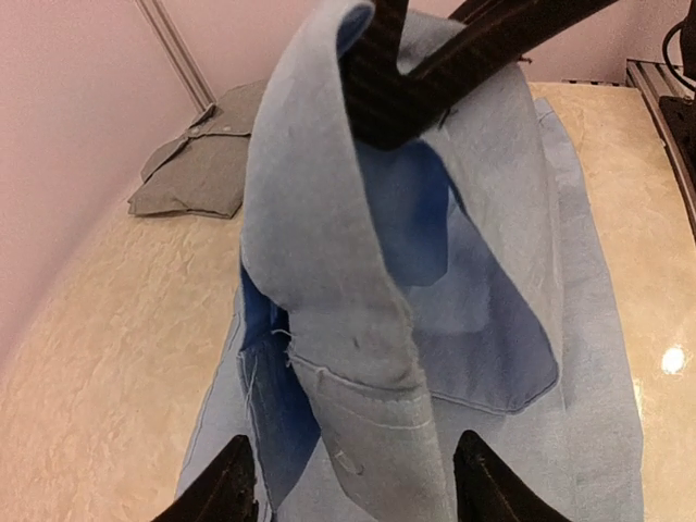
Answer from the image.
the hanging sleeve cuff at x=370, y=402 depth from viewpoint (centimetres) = 8
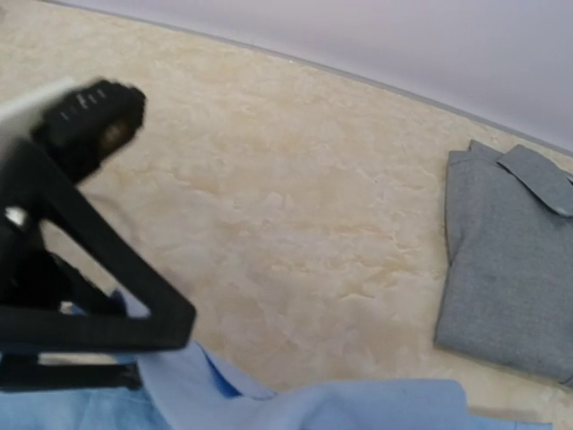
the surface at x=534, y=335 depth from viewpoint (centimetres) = 30
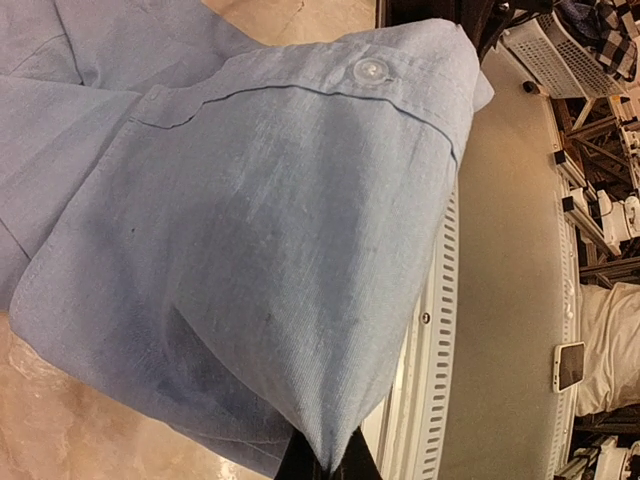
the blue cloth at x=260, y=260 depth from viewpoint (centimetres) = 10
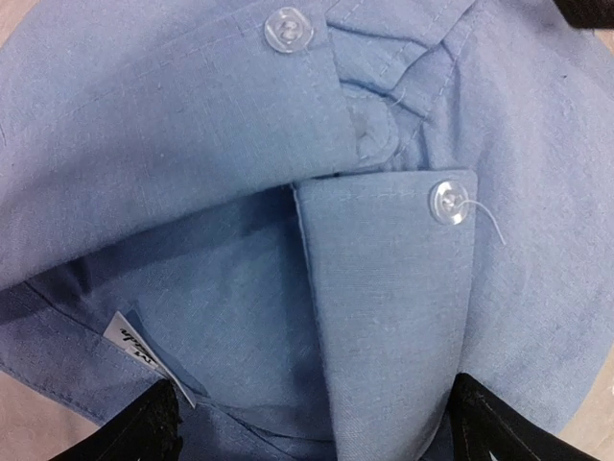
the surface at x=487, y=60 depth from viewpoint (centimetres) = 8
